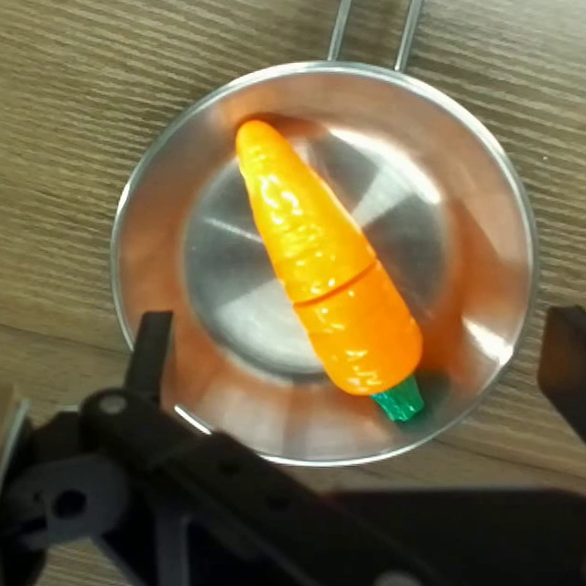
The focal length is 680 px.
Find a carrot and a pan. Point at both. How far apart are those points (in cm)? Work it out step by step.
Carrot: pixel (328, 266), depth ~ 21.3 cm
Pan: pixel (485, 234), depth ~ 22.4 cm
Offset across the image ~ 5.4 cm
Depth offset = 22.4 - 21.3 = 1.1 cm
Distance = sqrt(offset across the image**2 + depth offset**2) = sqrt(5.4**2 + 1.1**2) = 5.5 cm
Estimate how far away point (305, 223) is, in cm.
21.4
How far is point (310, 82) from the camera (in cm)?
21.3
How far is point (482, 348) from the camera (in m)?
0.23
